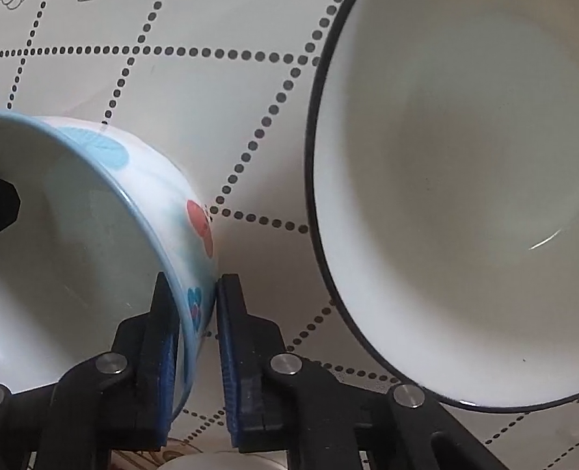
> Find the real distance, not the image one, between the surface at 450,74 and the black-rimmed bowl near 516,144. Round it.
0.03 metres
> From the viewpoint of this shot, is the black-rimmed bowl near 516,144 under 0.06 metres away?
no
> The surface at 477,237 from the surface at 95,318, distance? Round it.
0.15 metres
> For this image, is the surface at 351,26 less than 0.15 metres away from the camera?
yes
